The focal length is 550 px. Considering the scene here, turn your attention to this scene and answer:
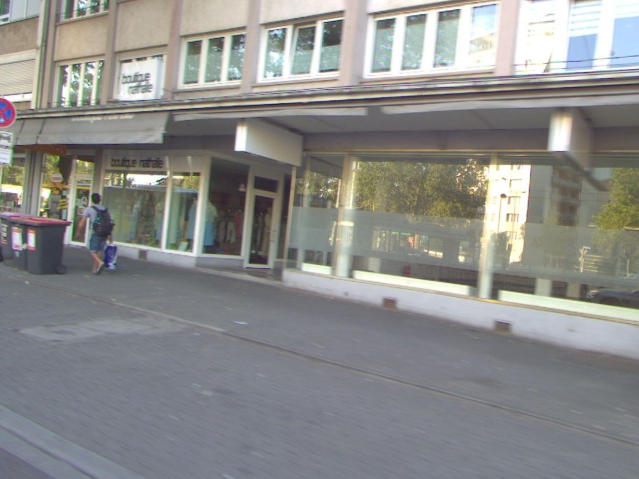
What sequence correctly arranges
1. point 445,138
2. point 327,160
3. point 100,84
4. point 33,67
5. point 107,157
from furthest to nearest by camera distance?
point 33,67 → point 100,84 → point 107,157 → point 327,160 → point 445,138

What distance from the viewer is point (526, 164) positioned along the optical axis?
413 inches

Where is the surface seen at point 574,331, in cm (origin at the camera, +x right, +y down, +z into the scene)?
(422, 147, 862)

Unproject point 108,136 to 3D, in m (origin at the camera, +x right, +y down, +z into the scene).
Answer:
(-4.62, -2.18, 12.84)

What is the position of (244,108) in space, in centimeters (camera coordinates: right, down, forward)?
(-136, -233, 1046)

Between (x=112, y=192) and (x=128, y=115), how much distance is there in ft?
17.5

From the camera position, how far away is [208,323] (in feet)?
26.1

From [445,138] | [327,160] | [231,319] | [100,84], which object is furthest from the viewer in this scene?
[100,84]

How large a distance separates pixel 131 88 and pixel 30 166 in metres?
8.30

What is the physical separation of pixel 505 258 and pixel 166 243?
9.30m

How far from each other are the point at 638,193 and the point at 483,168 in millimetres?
4086

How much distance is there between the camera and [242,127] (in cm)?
1089

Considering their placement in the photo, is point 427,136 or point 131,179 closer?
point 427,136

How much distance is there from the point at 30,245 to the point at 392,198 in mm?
9207

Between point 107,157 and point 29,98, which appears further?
point 29,98

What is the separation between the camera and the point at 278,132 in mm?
11551

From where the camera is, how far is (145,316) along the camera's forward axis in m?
8.49

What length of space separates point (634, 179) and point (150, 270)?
36.5 ft

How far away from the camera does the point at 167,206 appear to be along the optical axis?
1514cm

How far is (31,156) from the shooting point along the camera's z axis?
19580mm

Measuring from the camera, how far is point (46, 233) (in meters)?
11.3

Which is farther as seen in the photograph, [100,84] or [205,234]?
[100,84]

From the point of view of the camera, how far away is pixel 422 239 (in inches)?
410
